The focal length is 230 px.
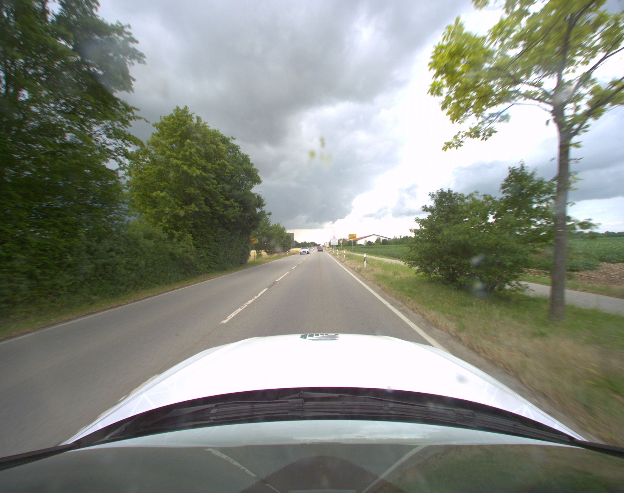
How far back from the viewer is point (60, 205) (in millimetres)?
6923

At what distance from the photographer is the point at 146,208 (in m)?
12.0

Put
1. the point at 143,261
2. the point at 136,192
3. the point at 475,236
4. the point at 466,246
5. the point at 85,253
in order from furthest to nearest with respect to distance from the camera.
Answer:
1. the point at 136,192
2. the point at 143,261
3. the point at 85,253
4. the point at 475,236
5. the point at 466,246

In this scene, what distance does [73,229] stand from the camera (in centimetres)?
703

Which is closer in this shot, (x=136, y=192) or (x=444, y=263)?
(x=444, y=263)

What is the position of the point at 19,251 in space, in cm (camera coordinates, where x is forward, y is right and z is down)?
(578, -736, 15)

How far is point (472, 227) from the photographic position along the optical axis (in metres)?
6.19

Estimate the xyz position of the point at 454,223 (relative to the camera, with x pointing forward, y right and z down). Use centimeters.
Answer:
(618, 366, -56)

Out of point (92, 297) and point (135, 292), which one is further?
point (135, 292)

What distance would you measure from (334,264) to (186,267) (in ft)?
37.8

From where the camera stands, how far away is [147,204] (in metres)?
12.5

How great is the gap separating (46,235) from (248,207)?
1307 centimetres

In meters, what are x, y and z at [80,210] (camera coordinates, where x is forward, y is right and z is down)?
(7.44, -7.53, -1.11)

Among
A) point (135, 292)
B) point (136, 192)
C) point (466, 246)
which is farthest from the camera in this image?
point (136, 192)

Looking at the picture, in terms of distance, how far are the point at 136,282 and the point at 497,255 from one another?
1248 cm

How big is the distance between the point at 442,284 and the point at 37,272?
12.1 metres

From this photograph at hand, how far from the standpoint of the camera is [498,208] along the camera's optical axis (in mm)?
5189

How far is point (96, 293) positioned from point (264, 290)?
5.64 metres

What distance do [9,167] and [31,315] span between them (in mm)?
3711

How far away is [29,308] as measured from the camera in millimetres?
6312

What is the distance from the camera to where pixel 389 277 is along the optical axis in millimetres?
10320

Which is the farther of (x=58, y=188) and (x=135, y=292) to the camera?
(x=135, y=292)

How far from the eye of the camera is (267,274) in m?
14.1
